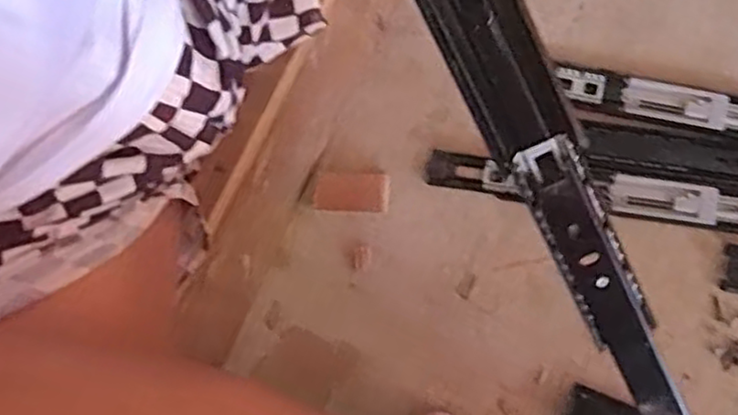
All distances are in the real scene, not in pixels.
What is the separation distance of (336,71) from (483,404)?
0.335 meters

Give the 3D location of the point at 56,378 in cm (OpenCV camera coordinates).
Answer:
(-12.2, 6.8, 32.6)

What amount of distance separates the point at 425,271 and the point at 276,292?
0.143 meters

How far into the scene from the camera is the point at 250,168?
22.84 inches

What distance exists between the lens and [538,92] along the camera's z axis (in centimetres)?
31.6

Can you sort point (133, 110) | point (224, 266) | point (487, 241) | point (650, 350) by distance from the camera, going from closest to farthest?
point (650, 350)
point (133, 110)
point (224, 266)
point (487, 241)

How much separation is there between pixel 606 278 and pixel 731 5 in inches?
17.67

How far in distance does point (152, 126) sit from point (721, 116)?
50.3 cm

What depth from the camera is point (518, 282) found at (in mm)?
660

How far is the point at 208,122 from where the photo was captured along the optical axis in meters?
0.435

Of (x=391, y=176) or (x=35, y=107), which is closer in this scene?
(x=35, y=107)

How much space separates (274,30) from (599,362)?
0.401m

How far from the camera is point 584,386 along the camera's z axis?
0.634 m

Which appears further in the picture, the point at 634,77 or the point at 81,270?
the point at 634,77

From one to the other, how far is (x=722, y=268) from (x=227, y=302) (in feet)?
1.463

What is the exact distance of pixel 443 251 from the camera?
2.229ft

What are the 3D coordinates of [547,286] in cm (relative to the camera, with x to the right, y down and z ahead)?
(16.9, 7.5, 65.3)

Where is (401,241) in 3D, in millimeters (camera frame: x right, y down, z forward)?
(35, 32, 689)

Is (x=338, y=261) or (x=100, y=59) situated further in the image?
(x=338, y=261)

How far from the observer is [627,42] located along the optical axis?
2.151 ft

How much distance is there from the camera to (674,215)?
62.5 centimetres

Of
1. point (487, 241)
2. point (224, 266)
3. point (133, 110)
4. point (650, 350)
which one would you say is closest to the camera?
point (650, 350)

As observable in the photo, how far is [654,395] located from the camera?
357mm
